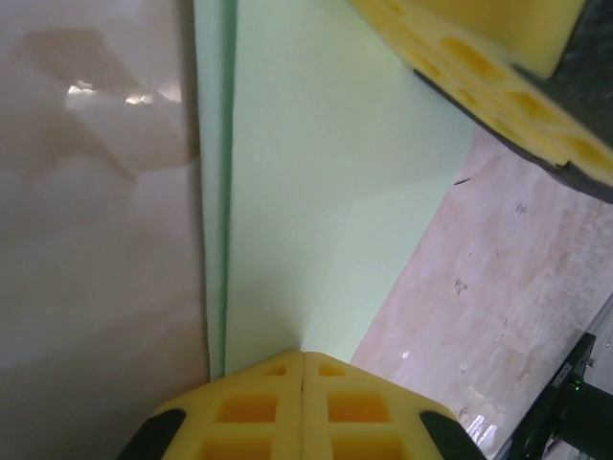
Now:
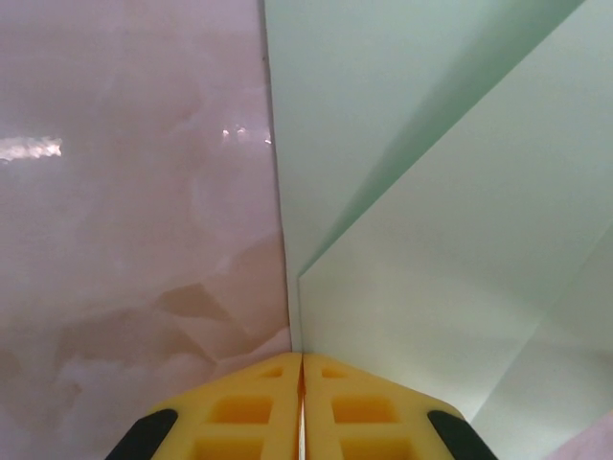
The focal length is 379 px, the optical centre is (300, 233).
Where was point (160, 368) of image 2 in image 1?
[43, 179]
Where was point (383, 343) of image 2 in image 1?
[340, 169]
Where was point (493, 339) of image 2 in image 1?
[436, 177]
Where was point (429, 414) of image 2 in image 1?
on the gripper
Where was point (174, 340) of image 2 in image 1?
[62, 129]
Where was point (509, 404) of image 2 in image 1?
[447, 256]
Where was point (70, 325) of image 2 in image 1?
out of view
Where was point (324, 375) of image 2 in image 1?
on the gripper
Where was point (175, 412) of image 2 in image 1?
on the gripper
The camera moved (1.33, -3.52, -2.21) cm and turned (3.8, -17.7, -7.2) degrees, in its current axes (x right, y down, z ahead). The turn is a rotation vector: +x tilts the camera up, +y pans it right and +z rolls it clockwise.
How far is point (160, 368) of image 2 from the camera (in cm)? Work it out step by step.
Same point in image 1: (43, 179)
Lens distortion: small
Without the rotation = (43, 179) rotated by (-3.8, 17.7, 7.2) degrees = (195, 190)
Shift in y = 190 - 368 = -178 px
Pixels from centre = 190 - 233 = -43 px
Depth = (focal length · move down - pixels from centre · move ahead) / shift = (379 · (-3.52) - (-43) · (-2.21)) / (-178) = (-1334.08 - 95.03) / (-178) = -1429.11 / (-178) = 8.0 cm
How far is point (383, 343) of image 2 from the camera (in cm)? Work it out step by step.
Same point in image 1: (340, 169)
Lens distortion: small
Without the rotation = (340, 169) rotated by (-3.8, 17.7, 7.2) degrees = (472, 204)
Shift in y = 204 - 343 = -139 px
Pixels from centre = 204 - 233 = -29 px
Depth = (focal length · move down - pixels from centre · move ahead) / shift = (379 · (-3.52) - (-29) · (-2.21)) / (-139) = (-1334.08 - 64.09) / (-139) = -1398.17 / (-139) = 10.1 cm
